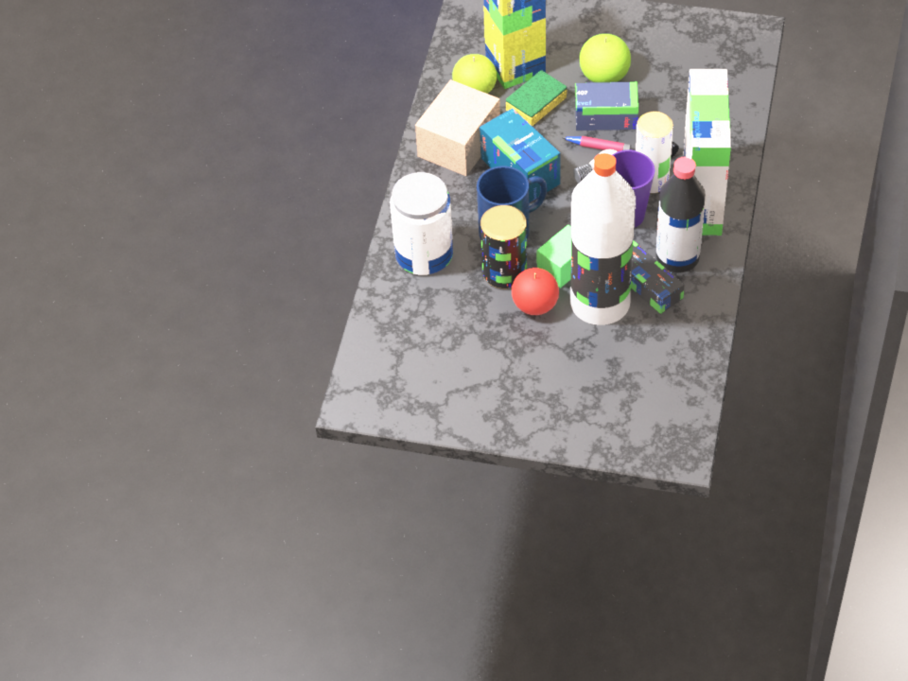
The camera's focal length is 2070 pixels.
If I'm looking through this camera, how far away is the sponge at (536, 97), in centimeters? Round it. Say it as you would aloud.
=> Three hundred twenty-eight centimetres
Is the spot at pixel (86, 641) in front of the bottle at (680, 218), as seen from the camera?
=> No
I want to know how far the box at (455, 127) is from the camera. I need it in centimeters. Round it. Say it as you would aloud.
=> Three hundred nineteen centimetres
